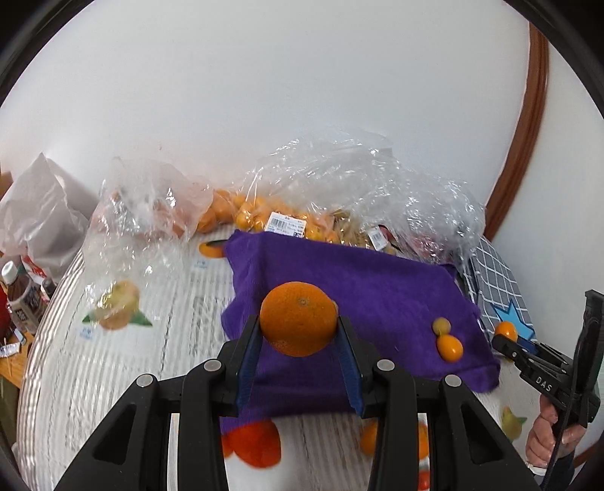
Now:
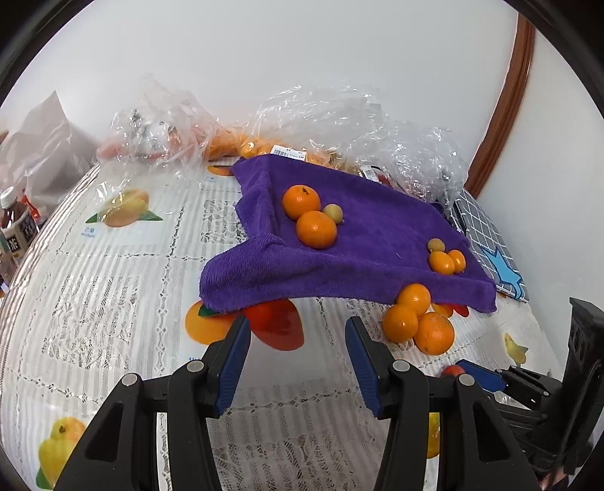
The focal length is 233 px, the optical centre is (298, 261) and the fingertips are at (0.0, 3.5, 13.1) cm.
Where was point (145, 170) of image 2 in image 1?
[133, 258]
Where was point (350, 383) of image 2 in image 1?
out of view
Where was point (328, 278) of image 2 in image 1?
[313, 395]
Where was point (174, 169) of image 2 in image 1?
[162, 256]
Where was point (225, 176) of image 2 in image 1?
[217, 258]
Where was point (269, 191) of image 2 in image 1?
[260, 286]
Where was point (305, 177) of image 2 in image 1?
[302, 255]
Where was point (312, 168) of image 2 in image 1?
[309, 245]
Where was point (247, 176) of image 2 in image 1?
[239, 263]
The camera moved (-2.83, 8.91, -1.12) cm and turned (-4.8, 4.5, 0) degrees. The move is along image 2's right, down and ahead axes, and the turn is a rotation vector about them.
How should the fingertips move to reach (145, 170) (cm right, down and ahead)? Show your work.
In image 1: (133, 258)
Lens distortion: too large to triangulate
Depth by eye ≈ 22.3 cm
Right of the camera ≈ -18.6 cm
Down from the camera ≈ -11.2 cm
Offset = (right, down, depth) − fingertips = (-18.6, -11.2, 22.3) − (0.0, 3.5, 13.1) = (-18.6, -14.7, 9.2) cm
Between the fingers? no
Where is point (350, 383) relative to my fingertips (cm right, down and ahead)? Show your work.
In image 1: out of view, so can't triangulate
Depth by eye ≈ 14.1 cm
Right of the camera ≈ 3.6 cm
Down from the camera ≈ 8.4 cm
Offset = (right, down, depth) − fingertips = (3.6, 8.4, 14.1) − (0.0, 3.5, 13.1) = (3.6, 4.9, 1.0) cm
Between the fingers? no
